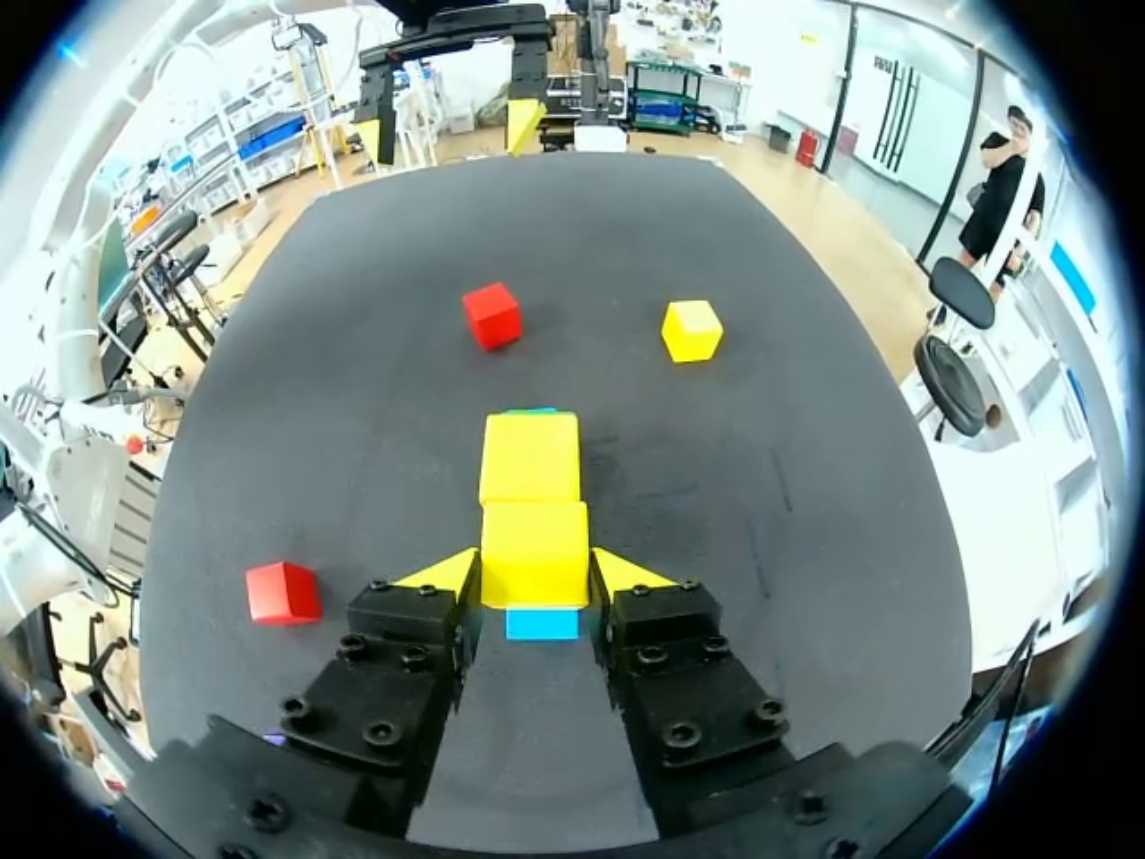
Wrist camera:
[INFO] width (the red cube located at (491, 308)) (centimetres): 3
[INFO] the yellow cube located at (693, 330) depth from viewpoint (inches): 9
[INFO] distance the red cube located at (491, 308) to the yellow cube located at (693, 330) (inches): 5
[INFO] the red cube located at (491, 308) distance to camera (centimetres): 24
